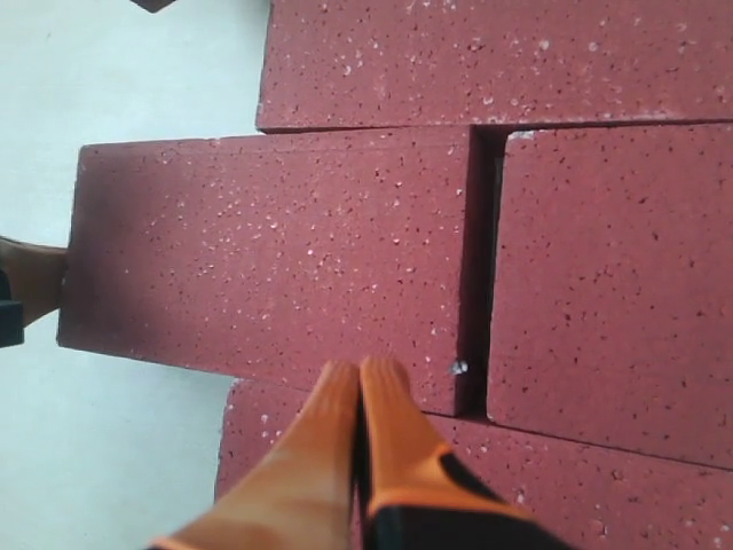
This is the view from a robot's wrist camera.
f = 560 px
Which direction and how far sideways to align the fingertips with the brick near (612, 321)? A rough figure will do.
The sideways correction needed to align the end effector with the brick near (612, 321) is 9 centimeters right.

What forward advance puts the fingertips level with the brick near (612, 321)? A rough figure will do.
Measured along the approach axis, the fingertips are short of the brick near (612, 321) by 8 centimeters.

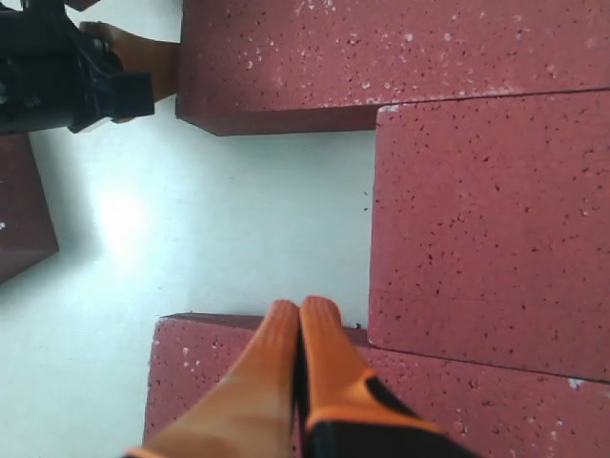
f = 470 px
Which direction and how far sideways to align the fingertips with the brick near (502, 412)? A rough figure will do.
The sideways correction needed to align the end effector with the brick near (502, 412) is 8 centimeters right.

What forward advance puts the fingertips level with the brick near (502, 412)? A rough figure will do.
Measured along the approach axis, the fingertips are short of the brick near (502, 412) by 5 centimeters.

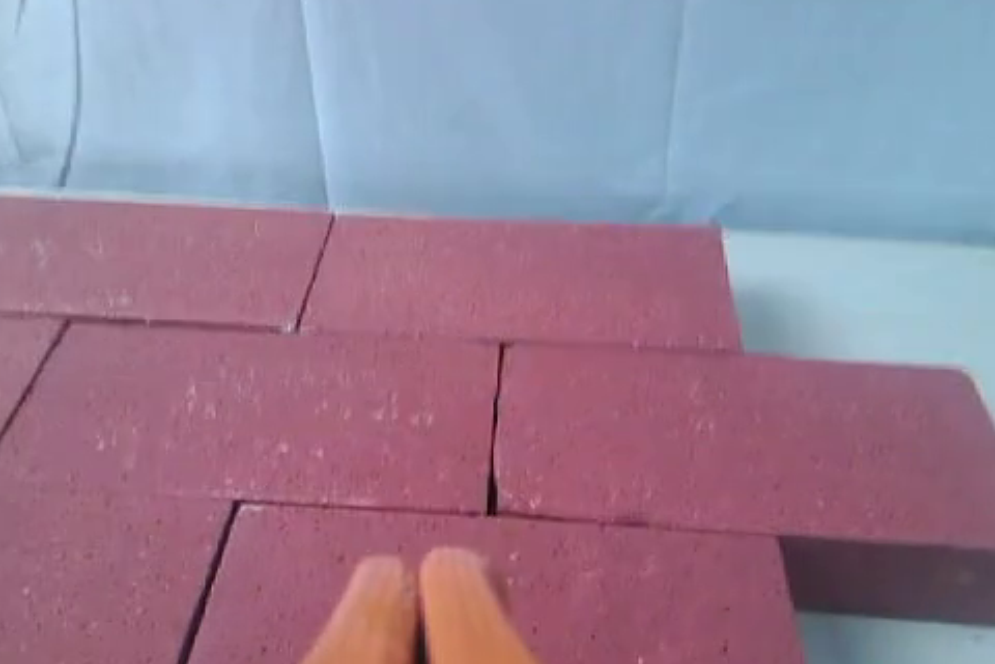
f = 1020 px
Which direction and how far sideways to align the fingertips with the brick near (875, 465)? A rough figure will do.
The sideways correction needed to align the end effector with the brick near (875, 465) is 21 centimeters right.

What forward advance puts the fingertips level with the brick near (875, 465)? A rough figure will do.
Measured along the approach axis, the fingertips are short of the brick near (875, 465) by 32 centimeters.

